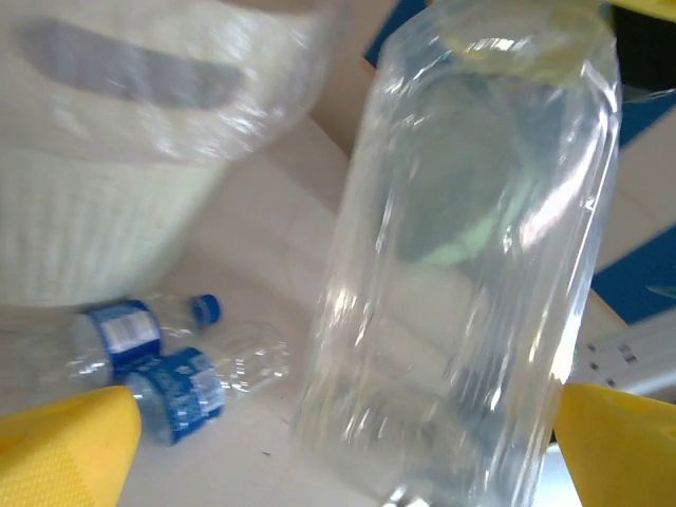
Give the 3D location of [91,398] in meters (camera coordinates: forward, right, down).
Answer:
(0.084, -0.051, 0.030)

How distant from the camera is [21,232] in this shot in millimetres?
229

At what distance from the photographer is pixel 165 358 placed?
1.030ft

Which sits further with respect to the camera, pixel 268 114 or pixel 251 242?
pixel 251 242

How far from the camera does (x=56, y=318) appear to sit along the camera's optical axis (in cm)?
30.0

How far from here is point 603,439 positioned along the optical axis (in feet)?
0.253

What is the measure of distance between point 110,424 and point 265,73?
0.171 m

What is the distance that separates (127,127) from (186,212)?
11.3cm

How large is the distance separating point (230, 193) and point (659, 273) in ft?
2.012

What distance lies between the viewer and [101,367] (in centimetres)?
29.2

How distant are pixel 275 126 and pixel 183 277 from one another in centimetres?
24.0

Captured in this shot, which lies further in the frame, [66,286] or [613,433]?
[66,286]

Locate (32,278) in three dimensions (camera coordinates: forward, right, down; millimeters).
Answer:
(265, -198, 16)

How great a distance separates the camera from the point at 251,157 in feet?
1.987

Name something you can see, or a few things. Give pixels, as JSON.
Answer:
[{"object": "large clear plastic bottle", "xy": [475, 264]}]

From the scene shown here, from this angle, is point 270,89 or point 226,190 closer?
point 270,89

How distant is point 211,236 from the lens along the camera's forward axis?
0.478 m

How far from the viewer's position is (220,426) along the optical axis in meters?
0.356
